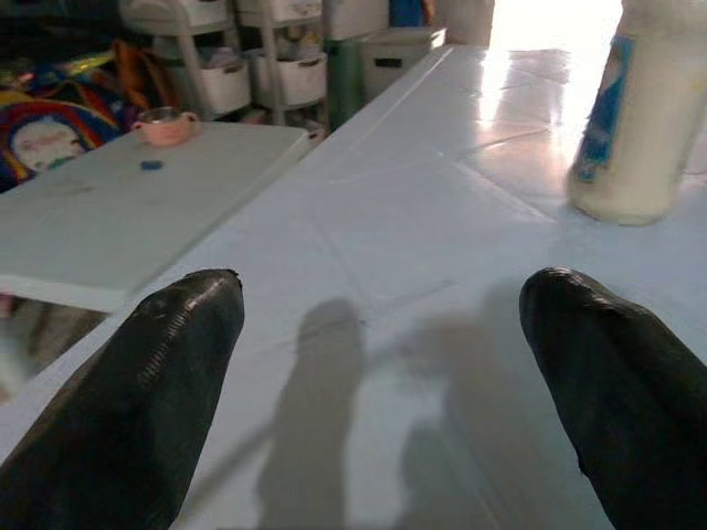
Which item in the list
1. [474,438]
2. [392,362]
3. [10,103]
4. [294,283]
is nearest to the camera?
[474,438]

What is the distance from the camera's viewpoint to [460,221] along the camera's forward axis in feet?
0.811

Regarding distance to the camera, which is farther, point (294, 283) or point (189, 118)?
point (189, 118)

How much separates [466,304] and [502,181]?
13.2 cm

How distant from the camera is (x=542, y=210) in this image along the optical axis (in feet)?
0.842

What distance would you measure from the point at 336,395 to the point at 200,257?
0.113 m

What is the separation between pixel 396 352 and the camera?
166mm

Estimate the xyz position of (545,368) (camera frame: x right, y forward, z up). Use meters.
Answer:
(0.039, 0.092, -0.022)

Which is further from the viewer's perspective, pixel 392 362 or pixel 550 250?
pixel 550 250

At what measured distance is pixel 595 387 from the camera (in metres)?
0.072

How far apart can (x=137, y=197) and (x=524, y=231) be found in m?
0.845

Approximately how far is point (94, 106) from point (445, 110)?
122.6 centimetres

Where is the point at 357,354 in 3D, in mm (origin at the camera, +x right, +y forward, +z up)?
(0, 166, -34)

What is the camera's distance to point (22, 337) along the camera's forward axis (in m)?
0.965

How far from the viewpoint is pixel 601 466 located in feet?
0.239

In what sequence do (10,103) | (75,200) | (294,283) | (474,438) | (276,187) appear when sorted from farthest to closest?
(10,103)
(75,200)
(276,187)
(294,283)
(474,438)

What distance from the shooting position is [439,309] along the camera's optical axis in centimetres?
18.6

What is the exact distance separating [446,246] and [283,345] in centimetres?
9.9

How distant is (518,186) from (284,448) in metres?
0.221

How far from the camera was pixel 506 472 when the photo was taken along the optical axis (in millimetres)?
127

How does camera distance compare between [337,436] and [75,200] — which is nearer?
[337,436]

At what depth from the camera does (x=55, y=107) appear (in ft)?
3.951

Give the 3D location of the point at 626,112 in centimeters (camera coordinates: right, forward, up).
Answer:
(12.1, 20.0, 6.8)
